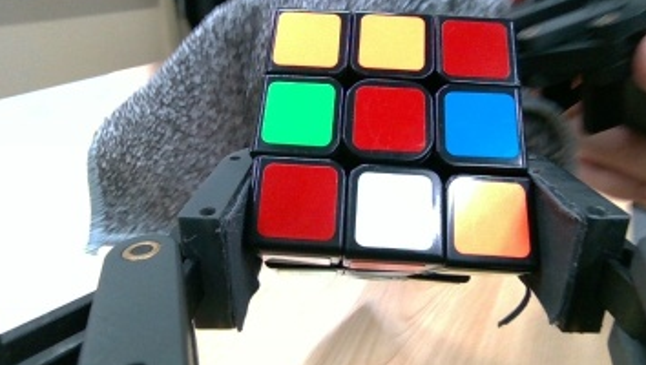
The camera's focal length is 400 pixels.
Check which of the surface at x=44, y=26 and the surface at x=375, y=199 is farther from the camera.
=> the surface at x=44, y=26
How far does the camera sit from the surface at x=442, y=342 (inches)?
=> 9.4 inches
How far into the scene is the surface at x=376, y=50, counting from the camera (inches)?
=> 3.5 inches
